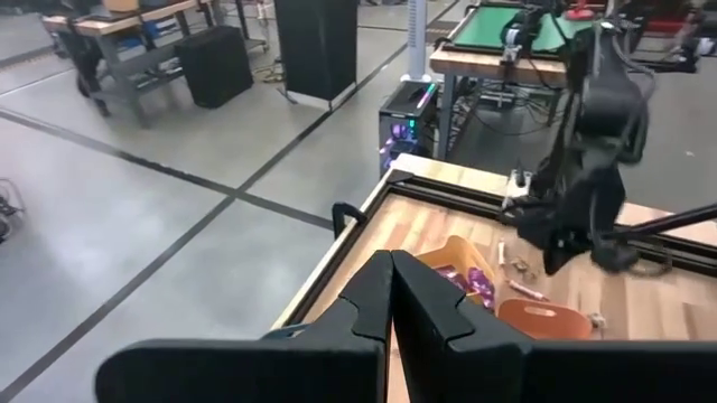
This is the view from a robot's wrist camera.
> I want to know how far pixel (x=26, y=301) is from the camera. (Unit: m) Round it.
1.8
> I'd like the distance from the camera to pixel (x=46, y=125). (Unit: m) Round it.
3.4
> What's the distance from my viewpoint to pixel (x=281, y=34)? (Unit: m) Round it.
3.3
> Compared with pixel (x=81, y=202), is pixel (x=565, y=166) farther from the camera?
no
